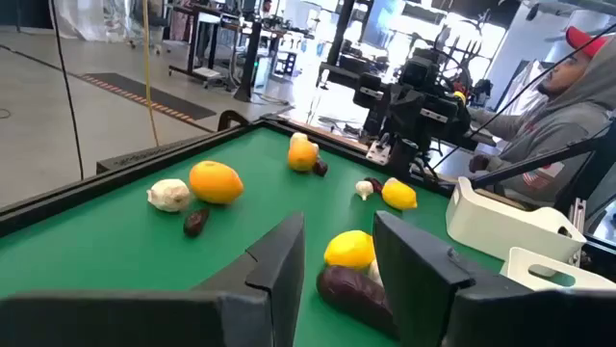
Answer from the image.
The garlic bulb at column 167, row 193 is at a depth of 388 mm.
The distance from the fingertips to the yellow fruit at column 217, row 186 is 342 mm.
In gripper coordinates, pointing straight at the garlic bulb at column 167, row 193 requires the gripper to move down.
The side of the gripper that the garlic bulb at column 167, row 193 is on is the left.
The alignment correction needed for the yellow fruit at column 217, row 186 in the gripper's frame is 138 mm to the left and 101 mm down.
